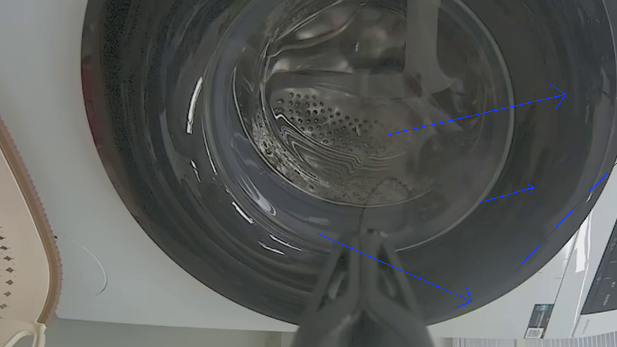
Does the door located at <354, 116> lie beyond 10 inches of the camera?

Yes.

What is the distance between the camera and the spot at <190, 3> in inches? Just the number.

15.7

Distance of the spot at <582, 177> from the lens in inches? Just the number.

15.2

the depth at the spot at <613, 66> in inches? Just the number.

13.4

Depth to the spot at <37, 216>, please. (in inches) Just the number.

19.7

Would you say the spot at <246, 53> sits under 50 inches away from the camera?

Yes.

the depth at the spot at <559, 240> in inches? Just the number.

16.3

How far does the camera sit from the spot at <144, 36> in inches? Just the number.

16.2

